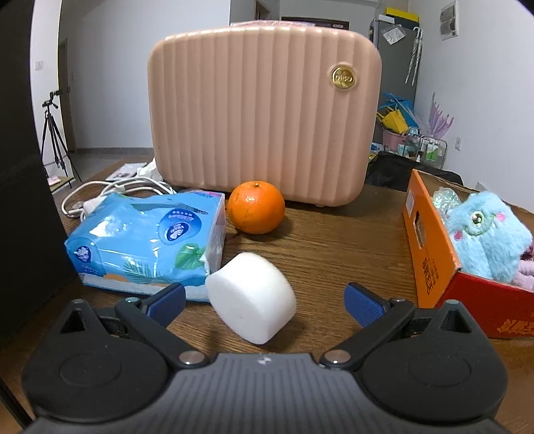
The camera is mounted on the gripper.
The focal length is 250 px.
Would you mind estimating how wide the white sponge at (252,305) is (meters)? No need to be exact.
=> 0.06 m
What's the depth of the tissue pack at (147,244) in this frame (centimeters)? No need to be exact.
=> 18 cm
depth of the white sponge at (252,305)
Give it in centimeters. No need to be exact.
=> 14 cm
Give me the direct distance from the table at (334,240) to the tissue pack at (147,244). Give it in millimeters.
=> 198 mm
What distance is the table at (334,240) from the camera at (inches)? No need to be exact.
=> 11 in
